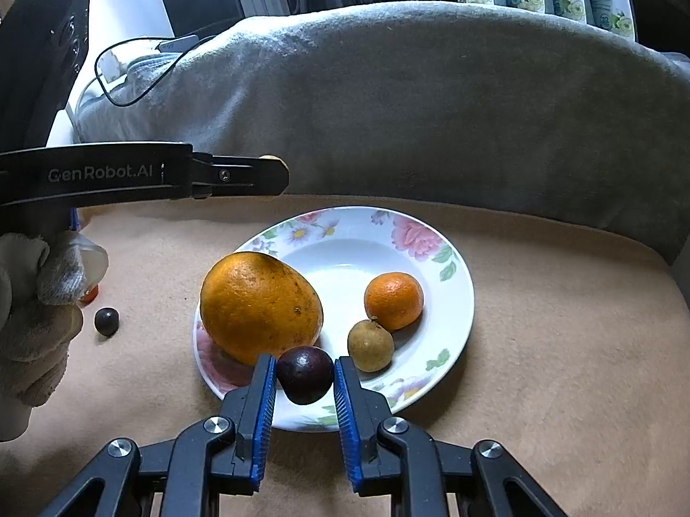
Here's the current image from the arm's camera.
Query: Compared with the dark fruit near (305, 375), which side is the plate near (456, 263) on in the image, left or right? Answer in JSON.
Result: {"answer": "right"}
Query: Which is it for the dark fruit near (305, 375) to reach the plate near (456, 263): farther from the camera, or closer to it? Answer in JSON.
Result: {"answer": "farther"}
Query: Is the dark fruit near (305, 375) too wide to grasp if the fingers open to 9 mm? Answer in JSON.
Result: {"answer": true}
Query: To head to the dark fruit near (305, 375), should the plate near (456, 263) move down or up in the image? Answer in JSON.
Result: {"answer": "down"}
